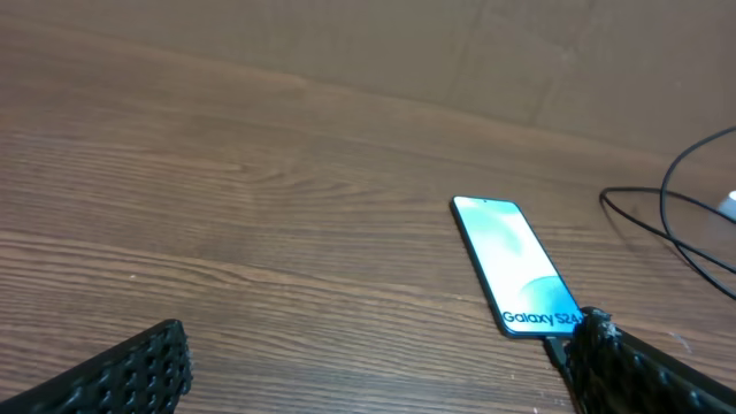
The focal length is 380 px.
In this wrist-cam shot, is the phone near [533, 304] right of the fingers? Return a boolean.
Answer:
true
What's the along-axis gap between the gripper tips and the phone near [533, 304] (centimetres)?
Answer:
15.8
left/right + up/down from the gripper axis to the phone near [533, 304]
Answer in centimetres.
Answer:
right: 12.9 / down: 12.4
